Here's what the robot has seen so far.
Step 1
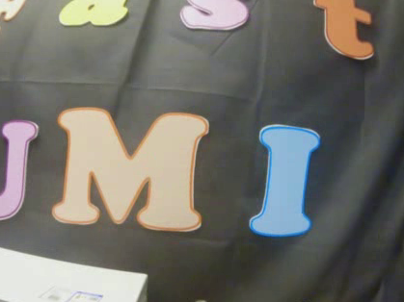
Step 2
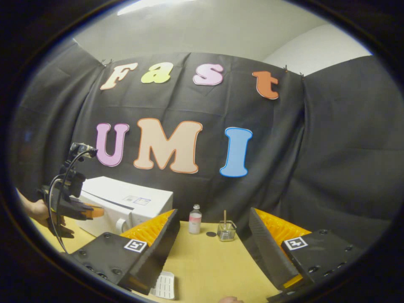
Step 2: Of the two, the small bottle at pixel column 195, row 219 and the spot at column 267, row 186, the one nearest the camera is the small bottle at pixel column 195, row 219.
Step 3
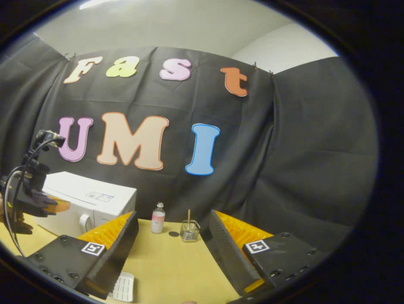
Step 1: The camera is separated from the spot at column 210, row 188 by 75 centimeters.
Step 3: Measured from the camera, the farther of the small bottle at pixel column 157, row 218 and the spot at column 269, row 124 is the spot at column 269, row 124.
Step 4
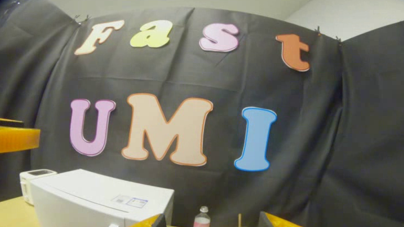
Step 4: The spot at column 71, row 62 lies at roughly 81 centimeters from the camera.
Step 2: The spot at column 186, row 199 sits 74 centimeters from the camera.
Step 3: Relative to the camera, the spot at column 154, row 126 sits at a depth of 70 centimeters.
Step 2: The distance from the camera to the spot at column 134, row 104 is 75 centimeters.
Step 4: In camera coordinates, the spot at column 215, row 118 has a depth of 77 centimeters.
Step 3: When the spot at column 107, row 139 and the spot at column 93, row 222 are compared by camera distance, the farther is the spot at column 107, row 139.
